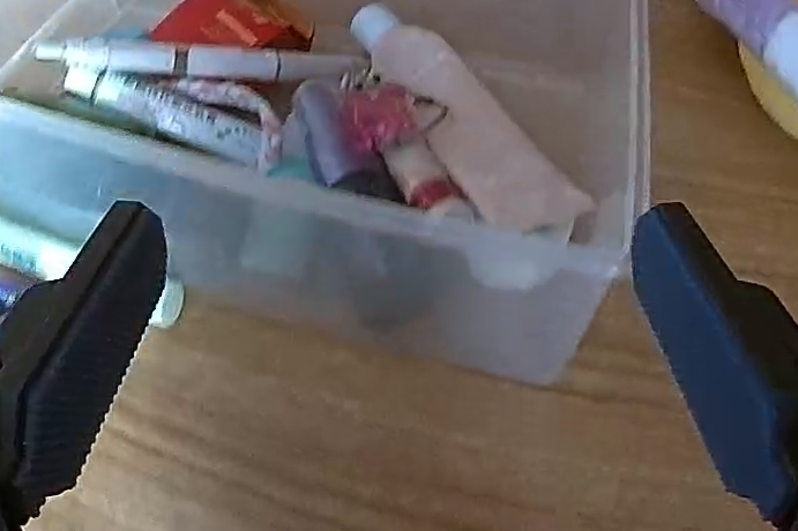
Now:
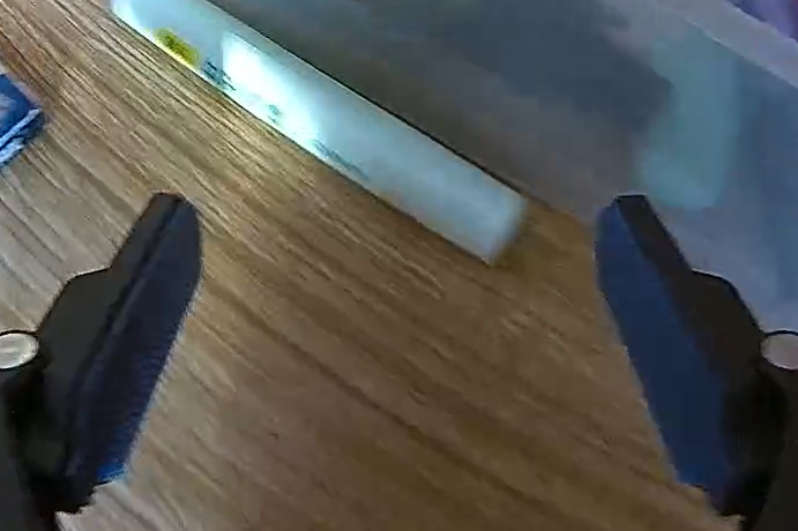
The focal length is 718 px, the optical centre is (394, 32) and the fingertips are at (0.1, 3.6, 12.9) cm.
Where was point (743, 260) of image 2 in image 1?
[332, 305]
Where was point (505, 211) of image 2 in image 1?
[173, 297]
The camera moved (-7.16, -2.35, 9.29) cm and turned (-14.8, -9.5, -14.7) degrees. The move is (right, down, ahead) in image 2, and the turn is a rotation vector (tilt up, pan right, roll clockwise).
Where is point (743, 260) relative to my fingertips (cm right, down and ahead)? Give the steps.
In image 1: (332, 305)
Lens distortion: too large to triangulate
Depth ≈ 12.7 cm
Right of the camera ≈ 7.0 cm
Down from the camera ≈ 4.6 cm
From the fingertips = (right, down, depth) - fingertips = (7.0, 4.6, 12.7) - (0.1, 3.6, 12.9) = (6.9, 1.0, -0.2) cm
If I closed now, would that point be between the fingertips? no
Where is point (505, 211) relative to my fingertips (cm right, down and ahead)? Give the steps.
In image 1: (173, 297)
Lens distortion: too large to triangulate
Depth ≈ 13.5 cm
Right of the camera = (x - centre x) * depth / focal length = (505 - 394) * 13.5 / 718 = 2.1 cm
Down from the camera = (y - centre y) * depth / focal length = (211 - 32) * 13.5 / 718 = 3.4 cm
From the fingertips = (right, down, depth) - fingertips = (2.1, 3.4, 13.5) - (0.1, 3.6, 12.9) = (2.0, -0.2, 0.6) cm
If I closed now, would that point be between the fingertips? maybe
